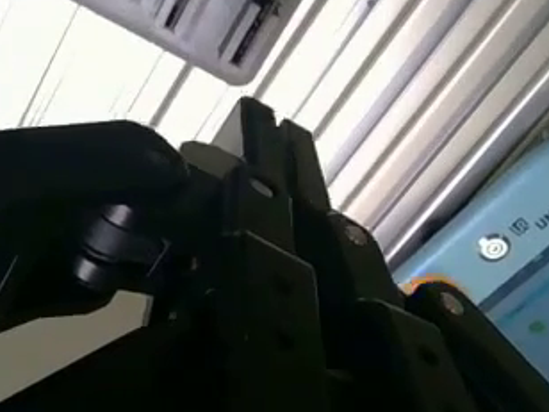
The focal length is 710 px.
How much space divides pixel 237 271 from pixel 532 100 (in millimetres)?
326

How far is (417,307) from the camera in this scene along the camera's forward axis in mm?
116

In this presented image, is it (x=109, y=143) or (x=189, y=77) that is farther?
(x=189, y=77)

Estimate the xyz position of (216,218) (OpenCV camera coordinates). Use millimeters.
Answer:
(-9, 2, 108)

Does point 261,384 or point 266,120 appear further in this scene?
point 266,120

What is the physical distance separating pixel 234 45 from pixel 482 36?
0.128 m

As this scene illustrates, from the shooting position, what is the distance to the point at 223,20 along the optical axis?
13.43 inches

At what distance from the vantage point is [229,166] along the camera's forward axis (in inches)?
4.88

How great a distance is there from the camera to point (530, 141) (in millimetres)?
390

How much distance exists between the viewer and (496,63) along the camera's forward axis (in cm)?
36.7

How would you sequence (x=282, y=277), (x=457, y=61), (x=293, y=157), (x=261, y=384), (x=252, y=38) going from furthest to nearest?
(x=457, y=61), (x=252, y=38), (x=293, y=157), (x=282, y=277), (x=261, y=384)

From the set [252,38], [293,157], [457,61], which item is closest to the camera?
[293,157]

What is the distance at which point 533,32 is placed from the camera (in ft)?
1.179

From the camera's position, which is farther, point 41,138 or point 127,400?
point 41,138

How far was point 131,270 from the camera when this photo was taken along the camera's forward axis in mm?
107

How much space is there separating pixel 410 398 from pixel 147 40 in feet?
0.972

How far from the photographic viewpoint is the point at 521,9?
35.2 centimetres

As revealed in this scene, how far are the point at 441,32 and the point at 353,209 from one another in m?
0.111

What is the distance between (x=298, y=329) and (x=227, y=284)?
11 millimetres

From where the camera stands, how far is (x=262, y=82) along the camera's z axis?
0.369m

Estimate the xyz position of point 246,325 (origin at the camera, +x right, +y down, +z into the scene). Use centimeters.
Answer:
(-0.3, 1.4, 8.1)

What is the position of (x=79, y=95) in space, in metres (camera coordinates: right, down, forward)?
(-0.105, -0.059, 0.371)

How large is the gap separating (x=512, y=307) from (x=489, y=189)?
79mm
